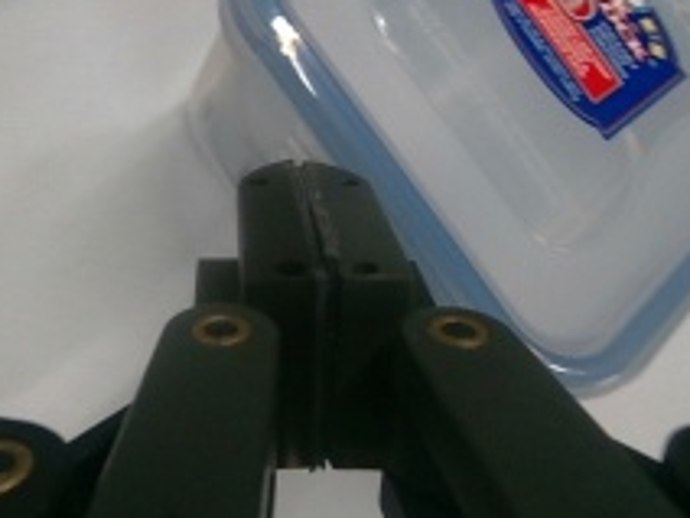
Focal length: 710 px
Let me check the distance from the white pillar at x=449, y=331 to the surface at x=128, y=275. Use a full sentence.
This image doesn't seem to have a white pillar in it.
Say the depth of the container at x=538, y=96. Tell me briefly.
It's 12.4 cm away.
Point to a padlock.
I can't spot any padlock.
